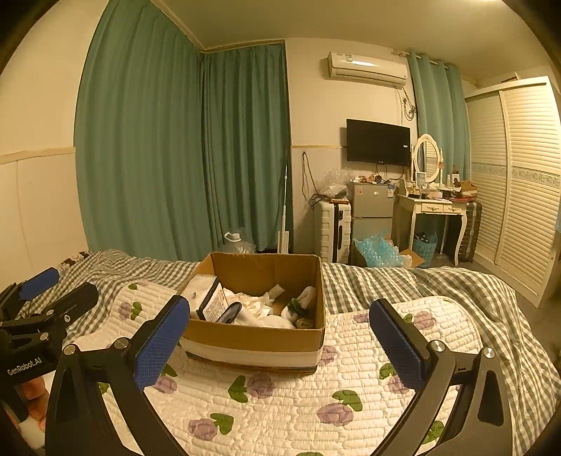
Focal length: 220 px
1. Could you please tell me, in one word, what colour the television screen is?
Black
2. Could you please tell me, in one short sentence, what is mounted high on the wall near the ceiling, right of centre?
It is a white air conditioner.
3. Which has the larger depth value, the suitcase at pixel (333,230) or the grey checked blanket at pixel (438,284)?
the suitcase
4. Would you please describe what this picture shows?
A bedroom is seen from behind black gripper jaws, with an open cardboard box of assorted items on a bed with a floral quilt, and curtains, furniture and appliances in the background.
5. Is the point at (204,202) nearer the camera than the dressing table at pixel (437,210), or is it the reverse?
the dressing table at pixel (437,210)
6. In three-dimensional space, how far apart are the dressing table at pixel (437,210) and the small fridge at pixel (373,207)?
roughly 0.67m
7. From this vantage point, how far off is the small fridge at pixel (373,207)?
roughly 1.71m
